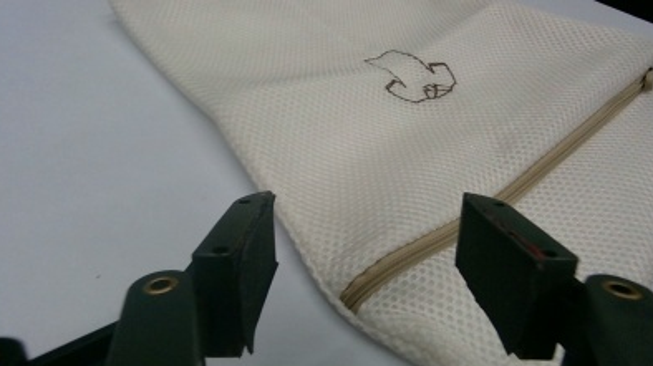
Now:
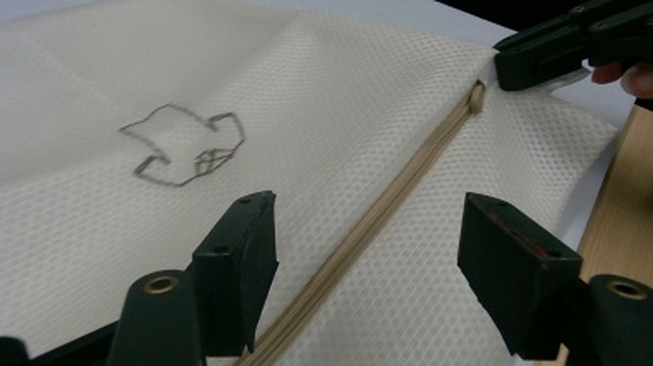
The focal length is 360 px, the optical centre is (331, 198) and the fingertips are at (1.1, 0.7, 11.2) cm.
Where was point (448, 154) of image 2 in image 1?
[623, 115]
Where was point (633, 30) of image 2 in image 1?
out of view
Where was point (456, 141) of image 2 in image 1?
[631, 107]
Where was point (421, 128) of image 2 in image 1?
[604, 93]
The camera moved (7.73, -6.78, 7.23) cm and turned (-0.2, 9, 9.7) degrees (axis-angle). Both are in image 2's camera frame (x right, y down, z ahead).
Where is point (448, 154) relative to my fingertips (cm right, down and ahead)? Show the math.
Match in image 1: (623, 115)
Lens distortion: small
Corrected for the turn = (623, 115) rotated by (0.2, -9, -9.7) degrees = (524, 83)
Shift in x = 524 - 448 = 76 px
Pixels from centre = 524 - 331 = 193 px
Depth = (focal length * move right - pixels from centre * move ahead) / shift = (360 * 7.73 - 193 * 7.23) / 76 = (2782.8 - 1395.39) / 76 = 1387.41 / 76 = 18.3 cm
Right of the camera = (x - centre x) * depth / focal length = (448 - 331) * 18.3 / 360 = 5.9 cm
Down from the camera = (y - centre y) * depth / focal length = (154 - 198) * 18.3 / 360 = -2.2 cm
Offset = (right, down, depth) - fingertips = (5.9, -2.2, 18.3) - (1.1, 0.7, 11.2) = (4.8, -2.9, 7.1) cm
Is that point where the fingertips would close? no
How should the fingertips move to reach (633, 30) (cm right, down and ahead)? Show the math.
Match in image 1: out of view, so can't triangulate
Depth ~ 17.1 cm
Right of the camera ~ 14.5 cm
Down from the camera ~ -8.0 cm
Offset = (right, down, depth) - fingertips = (14.5, -8.0, 17.1) - (1.1, 0.7, 11.2) = (13.4, -8.7, 5.9) cm
Is that point where the fingertips would close? no
